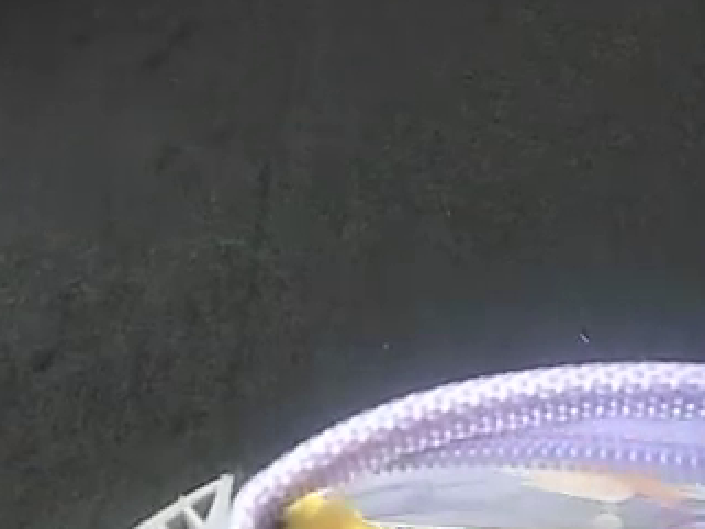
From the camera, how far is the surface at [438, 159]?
12.7 inches
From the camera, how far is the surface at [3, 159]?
13.0 inches
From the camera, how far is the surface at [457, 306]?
11.9 inches
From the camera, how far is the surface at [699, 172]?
12.5 inches
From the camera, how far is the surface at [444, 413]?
4.8 inches
